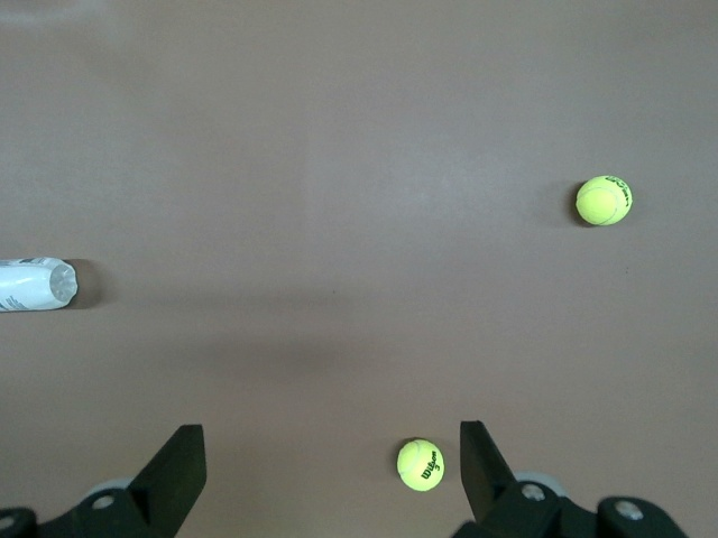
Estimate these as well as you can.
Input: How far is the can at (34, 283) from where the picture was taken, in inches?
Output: Approximately 22.9 inches.
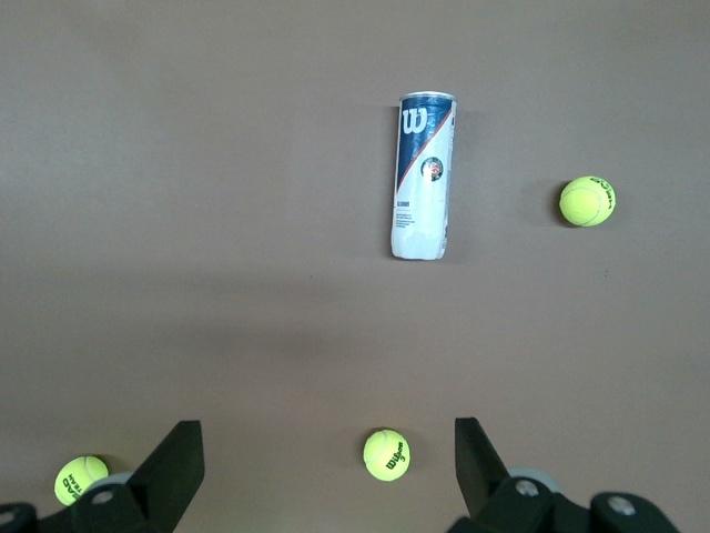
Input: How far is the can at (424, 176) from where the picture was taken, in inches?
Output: Approximately 21.3 inches.
